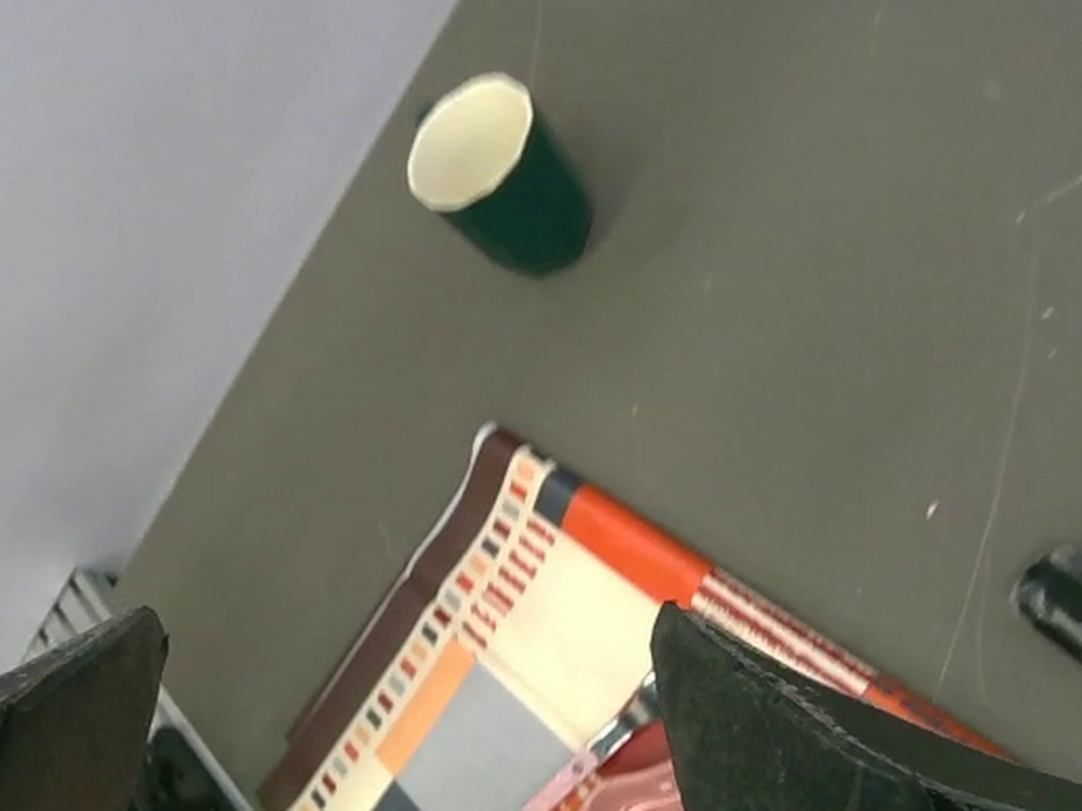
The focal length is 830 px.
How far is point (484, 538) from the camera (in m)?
0.537
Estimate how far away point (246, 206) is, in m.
0.709
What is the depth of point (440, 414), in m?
0.585
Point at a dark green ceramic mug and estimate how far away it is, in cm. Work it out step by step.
Location: (528, 215)
Endpoints: (444, 97), (547, 273)
Apparent span = √((547 - 444)² + (273 - 97)²) = 204 px
True span ≈ 12.6 cm
Distance = focal length × true span / apparent span = 830 × 12.6 / 204 = 51.3 cm
